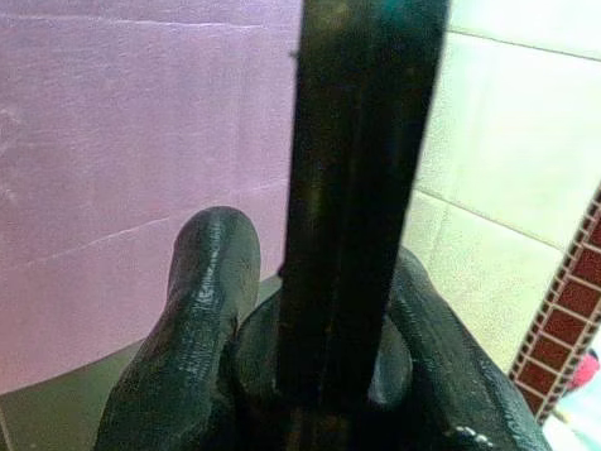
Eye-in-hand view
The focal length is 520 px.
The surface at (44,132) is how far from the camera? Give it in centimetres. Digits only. 35.6
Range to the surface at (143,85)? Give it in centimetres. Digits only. 40.0
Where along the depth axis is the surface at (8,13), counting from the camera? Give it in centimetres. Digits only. 31.4
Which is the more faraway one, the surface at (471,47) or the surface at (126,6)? surface at (471,47)
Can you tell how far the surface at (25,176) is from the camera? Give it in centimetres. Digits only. 35.7
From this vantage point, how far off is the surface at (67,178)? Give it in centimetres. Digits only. 38.1
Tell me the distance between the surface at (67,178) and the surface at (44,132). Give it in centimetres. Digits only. 4.0
